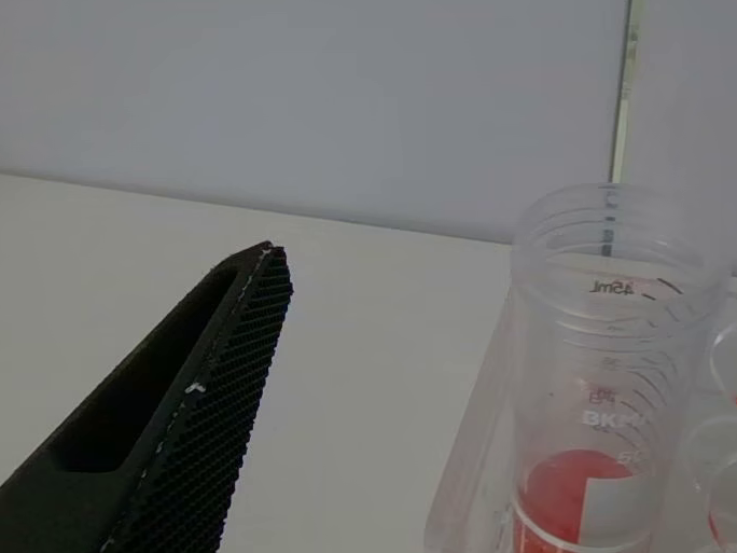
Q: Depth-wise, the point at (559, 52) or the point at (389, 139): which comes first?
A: the point at (559, 52)
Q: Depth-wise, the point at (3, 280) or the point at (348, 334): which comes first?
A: the point at (348, 334)
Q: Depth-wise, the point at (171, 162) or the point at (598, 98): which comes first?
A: the point at (598, 98)
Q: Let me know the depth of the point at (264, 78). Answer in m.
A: approximately 0.290 m
